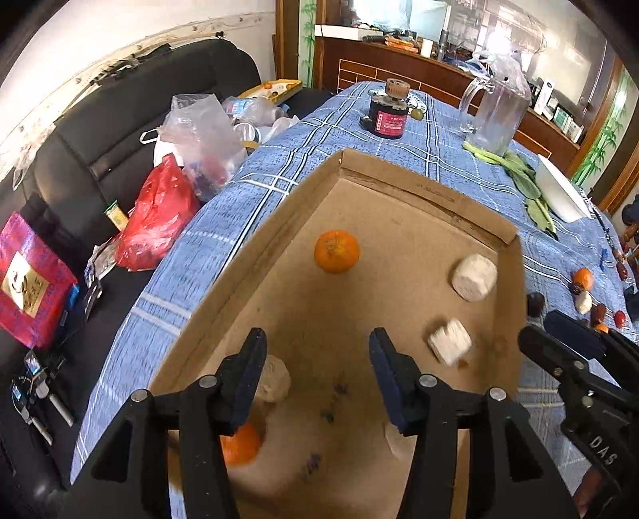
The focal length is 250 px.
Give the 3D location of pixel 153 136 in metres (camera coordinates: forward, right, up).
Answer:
(0.598, -0.555, 0.444)

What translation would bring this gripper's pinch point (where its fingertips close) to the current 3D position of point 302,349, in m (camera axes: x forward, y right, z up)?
(0.026, -0.010, -0.019)

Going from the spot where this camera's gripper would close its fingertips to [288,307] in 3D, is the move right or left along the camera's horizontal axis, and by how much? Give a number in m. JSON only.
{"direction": "left", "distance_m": 0.021}

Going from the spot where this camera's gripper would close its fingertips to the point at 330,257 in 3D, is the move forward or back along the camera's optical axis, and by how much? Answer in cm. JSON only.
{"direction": "forward", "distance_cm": 4.2}

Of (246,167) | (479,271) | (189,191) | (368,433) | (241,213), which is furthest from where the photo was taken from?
(189,191)

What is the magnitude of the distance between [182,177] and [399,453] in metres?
0.66

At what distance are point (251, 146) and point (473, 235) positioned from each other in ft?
2.31

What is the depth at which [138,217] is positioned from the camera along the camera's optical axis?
439mm

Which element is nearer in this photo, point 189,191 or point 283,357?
point 283,357

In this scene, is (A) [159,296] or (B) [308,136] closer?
(A) [159,296]

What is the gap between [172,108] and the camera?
501mm

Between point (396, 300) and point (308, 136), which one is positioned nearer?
point (396, 300)

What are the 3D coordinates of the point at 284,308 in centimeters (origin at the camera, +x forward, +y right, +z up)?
(17.2, -2.4, -2.8)

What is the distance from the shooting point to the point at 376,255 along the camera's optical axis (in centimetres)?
20.0

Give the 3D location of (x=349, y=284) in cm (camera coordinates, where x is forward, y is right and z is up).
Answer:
(18.4, 2.3, -1.2)

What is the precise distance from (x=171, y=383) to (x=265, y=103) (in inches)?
34.95

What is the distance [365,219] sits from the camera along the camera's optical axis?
0.727 ft

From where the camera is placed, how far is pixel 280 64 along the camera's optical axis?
977mm

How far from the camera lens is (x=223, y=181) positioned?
596mm

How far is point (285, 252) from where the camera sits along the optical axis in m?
0.20

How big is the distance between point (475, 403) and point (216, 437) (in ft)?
0.28

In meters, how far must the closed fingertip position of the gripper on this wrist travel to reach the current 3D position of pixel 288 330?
0.04

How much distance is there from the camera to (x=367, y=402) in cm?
13.9

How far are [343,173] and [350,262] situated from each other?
0.12 m

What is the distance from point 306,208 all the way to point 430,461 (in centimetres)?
19.9

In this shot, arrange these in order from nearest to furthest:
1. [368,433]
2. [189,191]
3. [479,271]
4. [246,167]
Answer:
1. [368,433]
2. [479,271]
3. [246,167]
4. [189,191]

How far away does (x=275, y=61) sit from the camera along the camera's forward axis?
0.99 m
